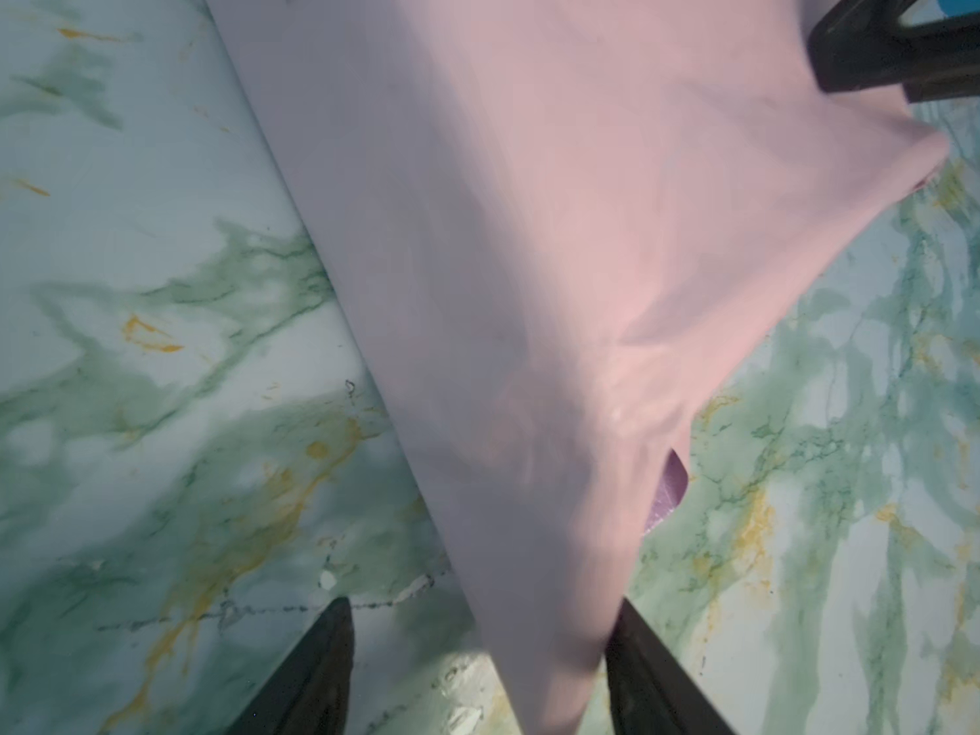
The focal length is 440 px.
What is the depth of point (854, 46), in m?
0.093
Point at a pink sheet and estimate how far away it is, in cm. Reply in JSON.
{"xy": [579, 182], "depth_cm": 5.9}
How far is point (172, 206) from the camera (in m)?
0.109
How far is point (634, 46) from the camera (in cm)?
7.0
